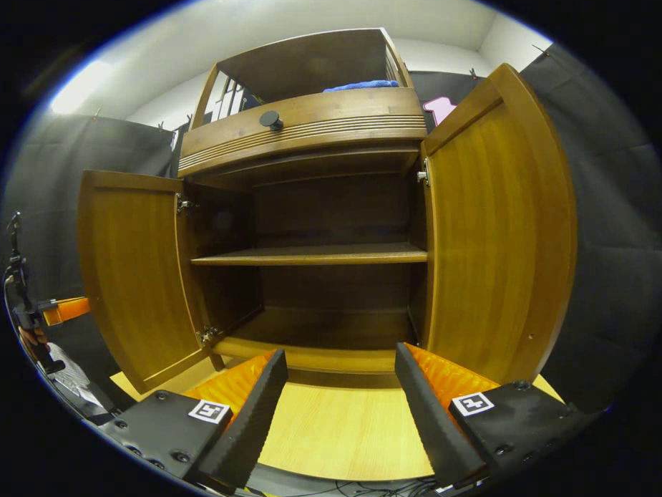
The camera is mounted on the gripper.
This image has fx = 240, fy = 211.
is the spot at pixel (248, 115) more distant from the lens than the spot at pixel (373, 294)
nope
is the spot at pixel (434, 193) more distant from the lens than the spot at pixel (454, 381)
yep
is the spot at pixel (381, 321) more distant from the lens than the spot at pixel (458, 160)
yep
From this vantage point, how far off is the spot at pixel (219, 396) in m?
0.078 m
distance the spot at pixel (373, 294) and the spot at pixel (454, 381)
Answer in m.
0.691 m
